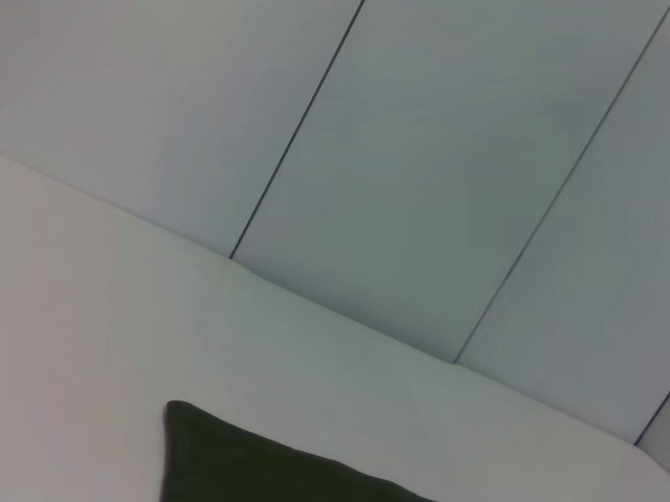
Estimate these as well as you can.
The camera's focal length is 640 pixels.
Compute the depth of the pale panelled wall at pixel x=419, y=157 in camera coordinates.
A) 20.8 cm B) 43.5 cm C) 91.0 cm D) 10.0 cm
C)
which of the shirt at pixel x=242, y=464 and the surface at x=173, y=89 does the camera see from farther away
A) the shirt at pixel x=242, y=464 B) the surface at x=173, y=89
B)
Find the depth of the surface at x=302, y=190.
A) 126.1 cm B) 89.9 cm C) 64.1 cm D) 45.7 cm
B)
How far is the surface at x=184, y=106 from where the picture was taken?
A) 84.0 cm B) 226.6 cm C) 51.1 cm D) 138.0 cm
A)
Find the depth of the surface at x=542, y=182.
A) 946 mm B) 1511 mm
A)
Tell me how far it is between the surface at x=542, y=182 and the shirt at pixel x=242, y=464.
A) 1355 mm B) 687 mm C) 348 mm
B)
